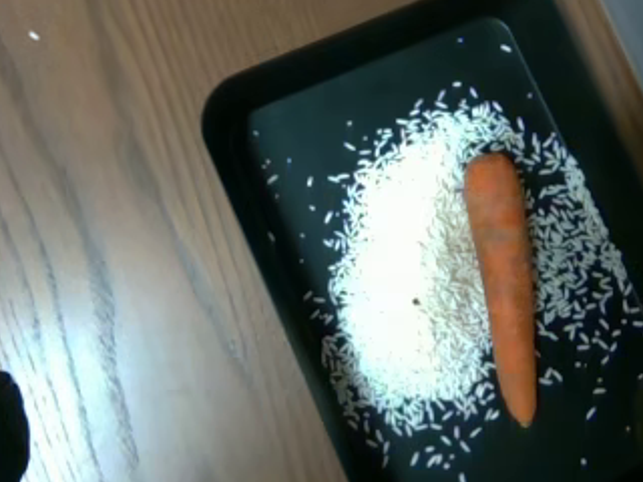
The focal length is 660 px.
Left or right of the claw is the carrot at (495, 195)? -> right
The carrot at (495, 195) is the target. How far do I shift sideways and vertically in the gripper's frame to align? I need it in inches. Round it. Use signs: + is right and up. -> (3, -3)
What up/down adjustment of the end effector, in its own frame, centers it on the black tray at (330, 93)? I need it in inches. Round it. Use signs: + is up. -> -2
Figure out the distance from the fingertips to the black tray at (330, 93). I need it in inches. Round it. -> 11
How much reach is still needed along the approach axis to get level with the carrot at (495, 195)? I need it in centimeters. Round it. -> 22
